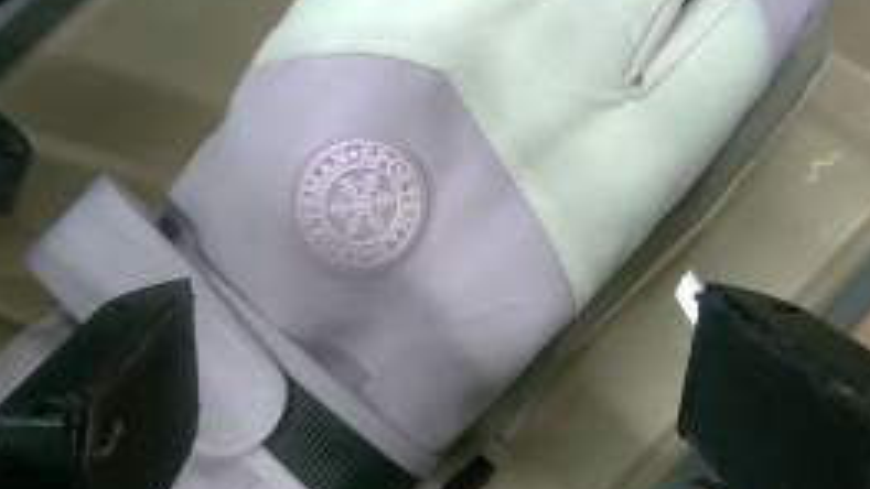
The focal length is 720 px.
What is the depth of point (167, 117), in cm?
23.2
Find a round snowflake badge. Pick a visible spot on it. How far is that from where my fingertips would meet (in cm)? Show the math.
Where the fingertips would meet: at (426, 338), depth ≈ 11.2 cm
Round snowflake badge: at (362, 203), depth ≈ 15.4 cm
Forward = object depth - fingertip depth = 15.4 - 11.2 = 4.2 cm
Right of the fingertips ≈ -1.0 cm
Down from the fingertips ≈ -2.6 cm
Total distance = √(forward² + right² + down²) = √(4.2² + (-1.0)² + (-2.6)²) = 5.0 cm
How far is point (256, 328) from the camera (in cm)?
15.3
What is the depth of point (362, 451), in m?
0.14
